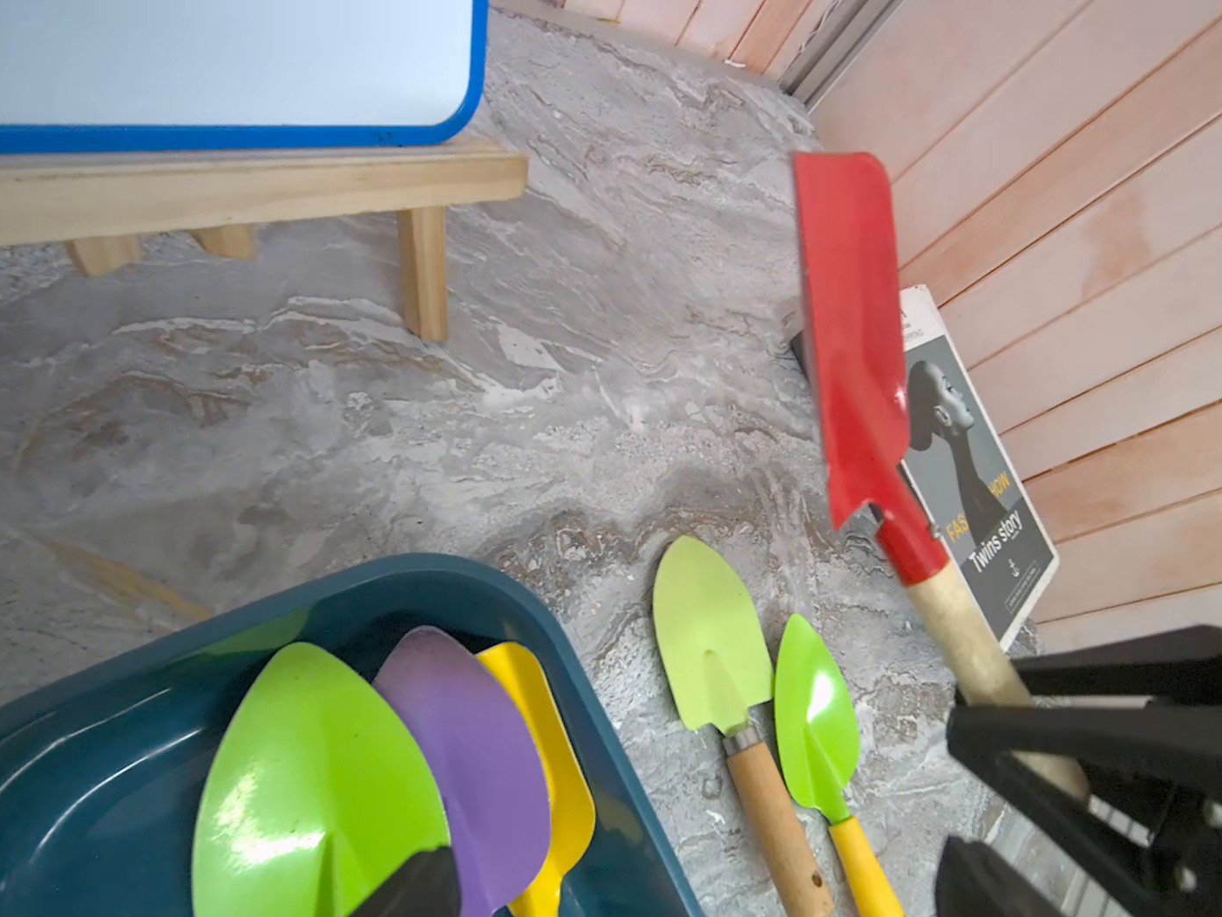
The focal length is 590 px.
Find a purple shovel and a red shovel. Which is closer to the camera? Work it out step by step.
Purple shovel: pixel (449, 699), depth: about 21.0 cm
Red shovel: pixel (850, 259), depth: about 15.9 cm
Depths: 15.9 < 21.0
Answer: red shovel
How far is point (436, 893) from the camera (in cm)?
8.6
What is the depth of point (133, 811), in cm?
17.4
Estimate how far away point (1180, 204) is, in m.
0.464
